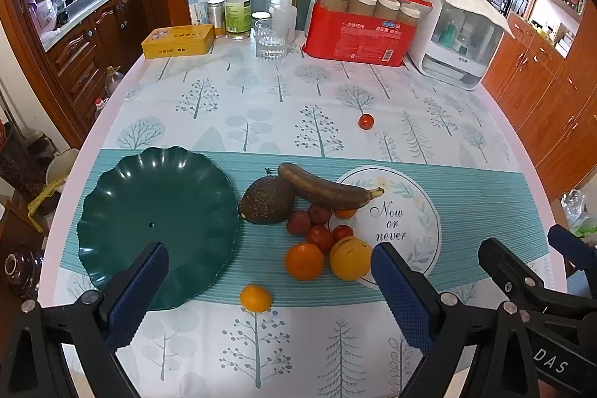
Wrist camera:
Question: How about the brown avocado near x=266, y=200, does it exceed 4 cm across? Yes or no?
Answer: yes

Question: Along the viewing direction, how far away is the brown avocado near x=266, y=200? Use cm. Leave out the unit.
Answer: 29.7

